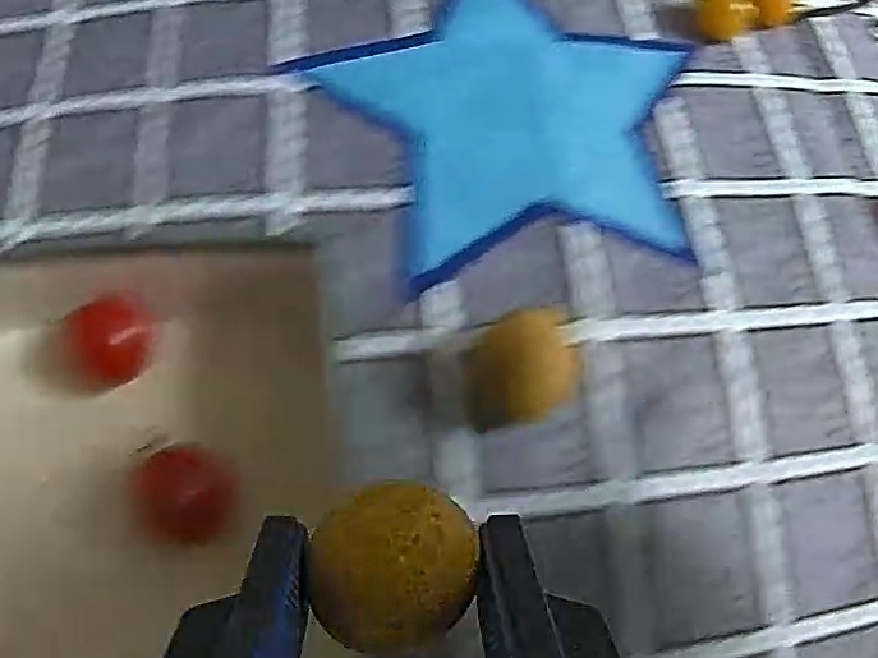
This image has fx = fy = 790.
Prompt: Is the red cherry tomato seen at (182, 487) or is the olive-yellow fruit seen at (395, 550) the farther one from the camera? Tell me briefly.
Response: The red cherry tomato is deeper.

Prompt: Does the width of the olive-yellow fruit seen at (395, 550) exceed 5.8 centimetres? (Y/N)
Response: N

